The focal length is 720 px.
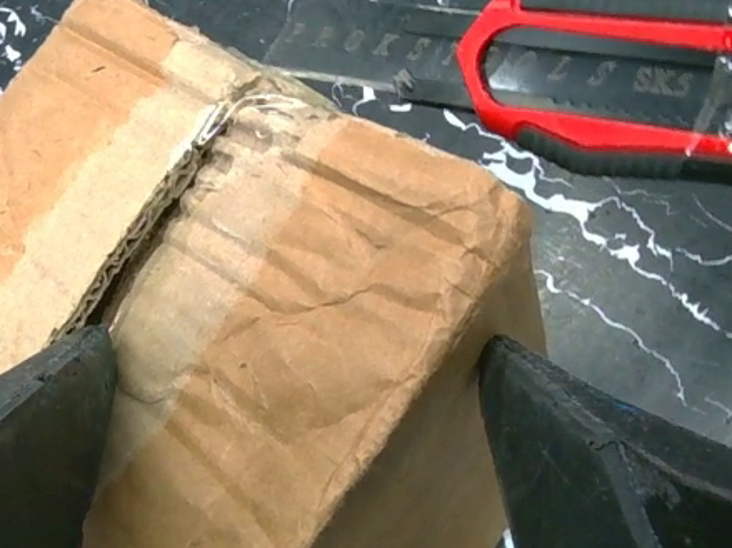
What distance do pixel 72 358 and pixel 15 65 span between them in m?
0.39

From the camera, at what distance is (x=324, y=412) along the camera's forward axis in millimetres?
125

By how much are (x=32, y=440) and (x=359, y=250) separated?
6.3 centimetres

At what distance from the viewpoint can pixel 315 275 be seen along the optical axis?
0.13 metres

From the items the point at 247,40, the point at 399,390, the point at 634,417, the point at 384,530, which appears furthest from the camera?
the point at 247,40

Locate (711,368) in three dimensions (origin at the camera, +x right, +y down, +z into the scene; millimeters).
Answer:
(144, 40, 313)

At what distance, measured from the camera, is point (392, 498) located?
0.456 ft

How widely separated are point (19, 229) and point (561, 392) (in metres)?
0.12

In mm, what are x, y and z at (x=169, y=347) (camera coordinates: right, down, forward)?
(-38, 14, 137)

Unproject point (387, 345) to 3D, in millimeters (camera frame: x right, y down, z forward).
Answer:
(3, 12, 125)

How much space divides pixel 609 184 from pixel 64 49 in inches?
10.03

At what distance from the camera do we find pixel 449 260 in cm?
12.6

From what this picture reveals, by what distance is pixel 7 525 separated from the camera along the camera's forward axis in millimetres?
95

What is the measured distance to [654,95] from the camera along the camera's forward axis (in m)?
0.13

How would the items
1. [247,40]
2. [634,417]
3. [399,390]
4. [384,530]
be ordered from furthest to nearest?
[247,40], [384,530], [399,390], [634,417]

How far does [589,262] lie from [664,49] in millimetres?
217

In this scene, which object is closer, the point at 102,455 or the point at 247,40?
the point at 102,455

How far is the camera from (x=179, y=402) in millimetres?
133

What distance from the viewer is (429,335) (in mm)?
124

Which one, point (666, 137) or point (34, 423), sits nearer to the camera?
point (34, 423)

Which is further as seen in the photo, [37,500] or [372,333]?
[372,333]

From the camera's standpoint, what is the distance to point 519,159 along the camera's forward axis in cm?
35.5

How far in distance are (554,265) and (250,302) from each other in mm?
229
